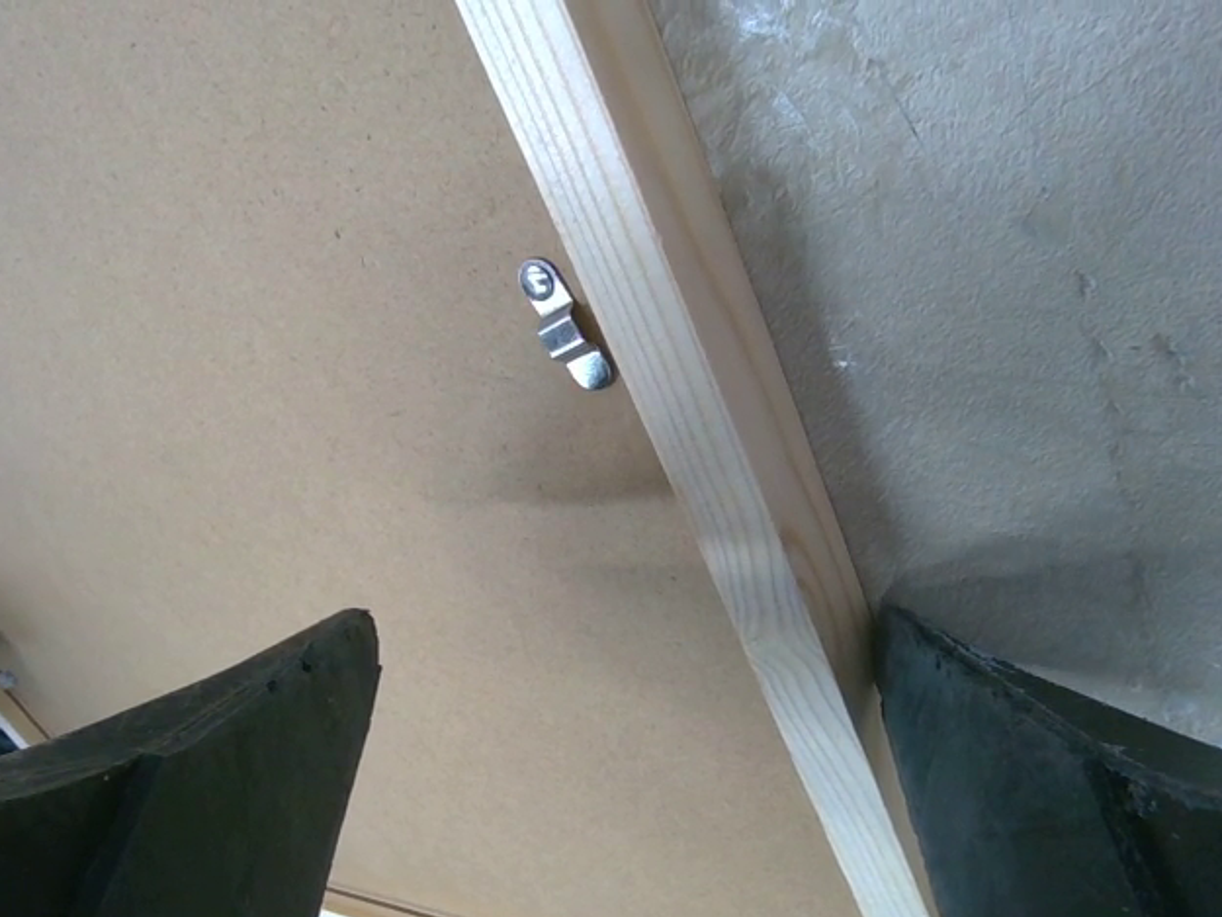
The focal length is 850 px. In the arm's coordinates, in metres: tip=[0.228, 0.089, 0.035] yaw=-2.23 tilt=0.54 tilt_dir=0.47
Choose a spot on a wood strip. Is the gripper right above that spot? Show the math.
Wood strip: pixel (573, 59)
Where the gripper would land: (671, 568)
Error right in the image ≈ -0.009 m
Error up in the image ≈ 0.089 m
Image right, in the arm's axes = (cos(yaw), sin(yaw)) = (cos(-2.23), sin(-2.23)) = (-0.612, -0.790)
Image up, in the arm's axes = (-sin(yaw), cos(yaw)) = (0.790, -0.612)
Move = error right · image right + error up · image up = -0.009 · (-0.612, -0.790) + 0.089 · (0.790, -0.612) = (0.076, -0.047) m
New position = tip + move = (0.228, 0.089) + (0.076, -0.047) = (0.304, 0.042) m
Length of the move = √(0.076² + (-0.047)²) = 0.089 m
Lined up (within 0.02 m)? 0.089 ≥ 0.02, so no
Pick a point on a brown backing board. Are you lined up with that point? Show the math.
Brown backing board: pixel (188, 415)
Where the gripper would land: (671, 568)
Error right in the image ≈ -0.134 m
Error up in the image ≈ -0.002 m
Image right, in the arm's axes = (cos(yaw), sin(yaw)) = (cos(-2.23), sin(-2.23)) = (-0.612, -0.790)
Image up, in the arm's axes = (-sin(yaw), cos(yaw)) = (0.790, -0.612)
Move = error right · image right + error up · image up = -0.134 · (-0.612, -0.790) + (-0.002) · (0.790, -0.612) = (0.080, 0.107) m
New position = tip + move = (0.228, 0.089) + (0.080, 0.107) = (0.308, 0.196) m
Length of the move = √(0.080² + 0.107²) = 0.134 m
Lined up (within 0.02 m)? 0.134 ≥ 0.02, so no
